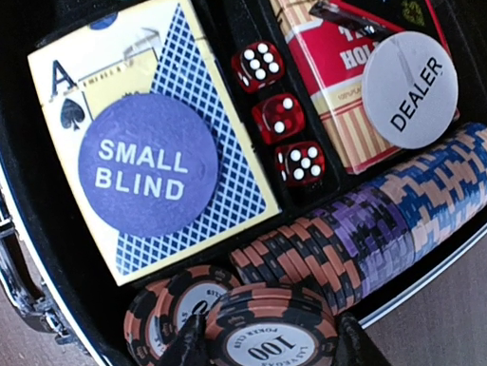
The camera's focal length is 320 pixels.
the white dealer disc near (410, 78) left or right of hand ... right
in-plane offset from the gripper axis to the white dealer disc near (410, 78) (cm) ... right by 5.5, up by 6.9
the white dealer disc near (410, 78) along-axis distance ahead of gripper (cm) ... 5.6
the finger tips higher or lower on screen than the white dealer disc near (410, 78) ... lower
